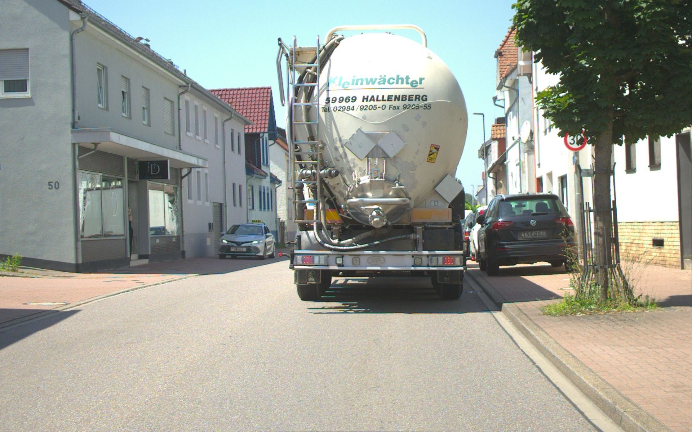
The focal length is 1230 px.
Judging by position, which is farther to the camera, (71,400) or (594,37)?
(594,37)

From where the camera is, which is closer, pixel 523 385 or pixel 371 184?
pixel 523 385

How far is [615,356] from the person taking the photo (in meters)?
10.9

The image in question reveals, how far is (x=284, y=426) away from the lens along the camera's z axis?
322 inches

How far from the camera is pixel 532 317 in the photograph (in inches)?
583

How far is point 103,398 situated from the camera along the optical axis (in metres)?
9.53

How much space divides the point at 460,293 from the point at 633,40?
4.68 meters

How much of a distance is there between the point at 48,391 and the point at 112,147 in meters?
25.2

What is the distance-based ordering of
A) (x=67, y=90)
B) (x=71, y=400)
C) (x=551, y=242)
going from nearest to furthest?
1. (x=71, y=400)
2. (x=551, y=242)
3. (x=67, y=90)

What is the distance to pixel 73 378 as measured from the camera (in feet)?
35.5

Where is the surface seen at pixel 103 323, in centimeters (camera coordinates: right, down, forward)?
(-324, 150, 1670)

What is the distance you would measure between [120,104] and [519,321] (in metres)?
23.0

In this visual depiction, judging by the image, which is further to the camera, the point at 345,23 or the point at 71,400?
the point at 345,23

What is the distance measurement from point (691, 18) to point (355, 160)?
4557 mm

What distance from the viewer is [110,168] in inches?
1375

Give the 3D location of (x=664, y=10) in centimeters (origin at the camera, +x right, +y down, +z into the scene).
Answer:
(353, -220, 1358)

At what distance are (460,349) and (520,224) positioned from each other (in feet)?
39.2

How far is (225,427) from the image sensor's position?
819 cm

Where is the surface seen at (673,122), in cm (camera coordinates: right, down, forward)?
(382, -102, 1431)

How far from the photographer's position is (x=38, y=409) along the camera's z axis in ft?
30.0

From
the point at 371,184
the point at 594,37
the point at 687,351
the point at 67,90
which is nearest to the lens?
the point at 687,351

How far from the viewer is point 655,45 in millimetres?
13914

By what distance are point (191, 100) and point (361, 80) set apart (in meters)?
31.6
